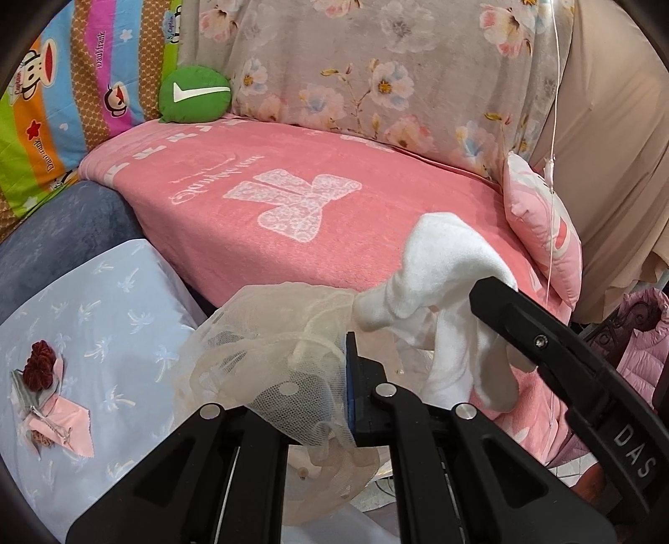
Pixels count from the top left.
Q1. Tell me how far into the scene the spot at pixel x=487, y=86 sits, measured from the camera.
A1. 0.554 meters.

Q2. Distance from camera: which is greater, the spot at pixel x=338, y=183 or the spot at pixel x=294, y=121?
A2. The spot at pixel x=294, y=121.

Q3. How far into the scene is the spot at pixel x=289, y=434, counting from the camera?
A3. 0.065 meters.

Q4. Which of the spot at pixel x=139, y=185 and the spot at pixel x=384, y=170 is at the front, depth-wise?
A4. The spot at pixel x=139, y=185.

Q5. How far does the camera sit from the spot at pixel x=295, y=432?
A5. 0.066 meters.

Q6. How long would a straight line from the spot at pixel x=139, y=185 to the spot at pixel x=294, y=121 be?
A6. 0.684 meters.

